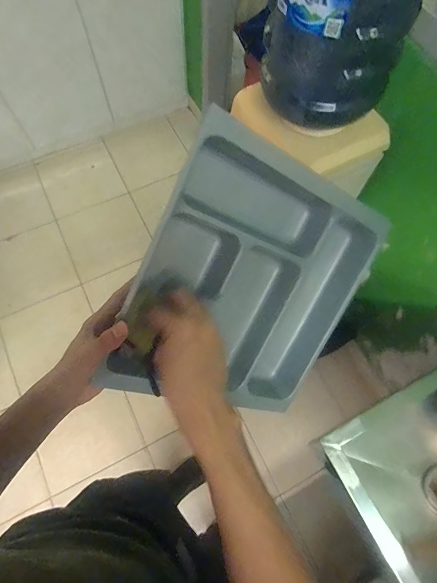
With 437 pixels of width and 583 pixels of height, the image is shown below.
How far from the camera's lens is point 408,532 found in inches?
32.31

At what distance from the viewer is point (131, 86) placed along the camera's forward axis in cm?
187.9

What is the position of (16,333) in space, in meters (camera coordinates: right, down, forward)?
(-0.970, 0.202, 1.669)

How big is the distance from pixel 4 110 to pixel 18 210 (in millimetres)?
485

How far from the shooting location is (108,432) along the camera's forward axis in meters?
1.54

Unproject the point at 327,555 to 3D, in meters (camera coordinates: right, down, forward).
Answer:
(0.400, 0.970, 1.274)

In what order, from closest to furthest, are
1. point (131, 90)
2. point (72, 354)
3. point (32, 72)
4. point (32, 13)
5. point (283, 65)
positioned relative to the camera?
point (72, 354) → point (283, 65) → point (32, 13) → point (32, 72) → point (131, 90)

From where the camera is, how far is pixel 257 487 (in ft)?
1.04

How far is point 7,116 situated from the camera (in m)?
1.73

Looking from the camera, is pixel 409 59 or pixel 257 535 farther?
pixel 409 59

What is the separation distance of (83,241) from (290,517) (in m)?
1.56

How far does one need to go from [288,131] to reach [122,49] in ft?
4.35

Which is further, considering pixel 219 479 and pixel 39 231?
pixel 39 231

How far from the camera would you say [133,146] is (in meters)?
2.13

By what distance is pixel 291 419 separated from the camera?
146.8 centimetres

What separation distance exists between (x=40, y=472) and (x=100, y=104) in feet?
6.03

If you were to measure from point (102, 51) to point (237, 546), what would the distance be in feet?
6.66

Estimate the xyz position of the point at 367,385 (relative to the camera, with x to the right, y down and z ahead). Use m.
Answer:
(0.603, 0.381, 1.401)

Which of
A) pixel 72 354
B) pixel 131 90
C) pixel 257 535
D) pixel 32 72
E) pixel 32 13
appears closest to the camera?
pixel 257 535

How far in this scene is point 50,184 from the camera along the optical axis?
6.477ft

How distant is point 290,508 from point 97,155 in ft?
6.59

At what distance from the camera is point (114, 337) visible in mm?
375

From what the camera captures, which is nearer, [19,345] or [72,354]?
[72,354]
